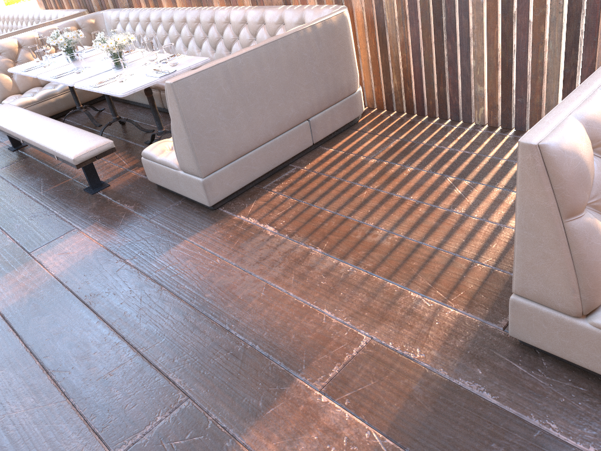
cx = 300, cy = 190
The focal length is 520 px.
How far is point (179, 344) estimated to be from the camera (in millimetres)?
2290

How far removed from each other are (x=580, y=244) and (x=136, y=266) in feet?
7.28

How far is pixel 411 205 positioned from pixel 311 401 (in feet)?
4.46

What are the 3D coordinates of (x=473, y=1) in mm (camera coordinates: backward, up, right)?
(-3261, 1186, 1089)

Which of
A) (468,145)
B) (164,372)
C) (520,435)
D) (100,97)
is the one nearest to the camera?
(520,435)

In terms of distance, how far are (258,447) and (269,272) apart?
0.97m

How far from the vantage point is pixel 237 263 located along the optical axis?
2.74 metres

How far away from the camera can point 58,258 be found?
3127mm

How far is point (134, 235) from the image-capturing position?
3.19m

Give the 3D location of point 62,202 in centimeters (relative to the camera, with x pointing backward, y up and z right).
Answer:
(-380, -9, -174)

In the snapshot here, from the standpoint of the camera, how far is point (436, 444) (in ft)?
5.49

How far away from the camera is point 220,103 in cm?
310

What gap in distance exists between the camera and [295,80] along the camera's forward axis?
11.4 ft

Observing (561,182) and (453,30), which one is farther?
(453,30)

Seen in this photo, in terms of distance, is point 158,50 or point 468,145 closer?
point 468,145

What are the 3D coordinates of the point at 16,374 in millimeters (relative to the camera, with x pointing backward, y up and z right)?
(-2315, -822, -1267)

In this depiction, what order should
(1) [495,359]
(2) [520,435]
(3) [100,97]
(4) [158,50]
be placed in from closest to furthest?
(2) [520,435] → (1) [495,359] → (4) [158,50] → (3) [100,97]

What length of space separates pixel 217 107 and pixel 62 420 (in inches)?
71.1

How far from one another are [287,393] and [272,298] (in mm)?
565

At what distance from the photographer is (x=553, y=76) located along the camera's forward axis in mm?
3132

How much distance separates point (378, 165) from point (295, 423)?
6.30ft

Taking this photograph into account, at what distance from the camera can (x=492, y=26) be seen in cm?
325
